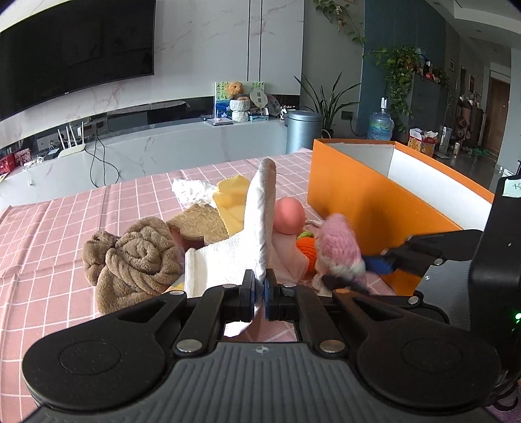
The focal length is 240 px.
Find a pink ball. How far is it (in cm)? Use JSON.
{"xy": [290, 214], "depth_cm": 32.3}
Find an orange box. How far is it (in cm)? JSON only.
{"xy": [352, 208], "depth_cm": 30.5}
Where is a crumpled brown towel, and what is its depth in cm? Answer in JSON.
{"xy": [130, 260], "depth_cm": 22.5}
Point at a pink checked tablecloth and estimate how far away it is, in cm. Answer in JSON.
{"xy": [65, 227], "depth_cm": 34.2}
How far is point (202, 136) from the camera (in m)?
1.462
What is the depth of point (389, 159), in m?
0.455
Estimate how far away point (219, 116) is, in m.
1.659
